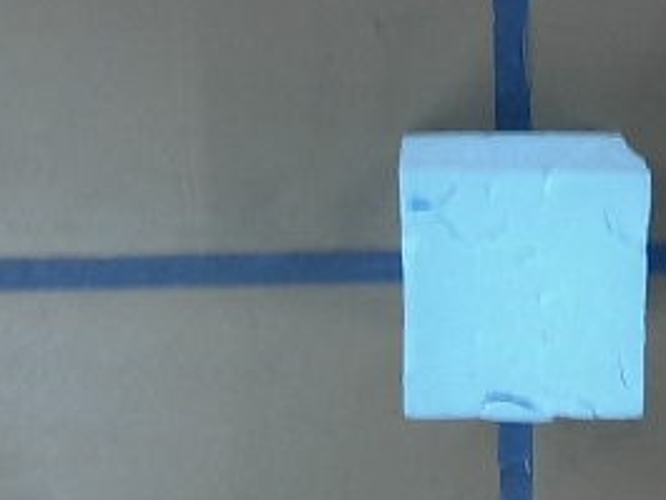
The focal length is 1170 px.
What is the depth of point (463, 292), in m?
0.28
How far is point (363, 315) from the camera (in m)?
0.34
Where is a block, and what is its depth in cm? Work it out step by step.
Position in the image: (524, 224)
Edge pixels: (403, 277), (644, 277)
Size in pixels = 644 − 403 = 241 px
Real size ≈ 5.7 cm
Distance from the camera = focal length × real size / size in pixels = 1170 × 5.7 / 241 = 27.7 cm
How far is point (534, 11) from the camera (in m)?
0.32
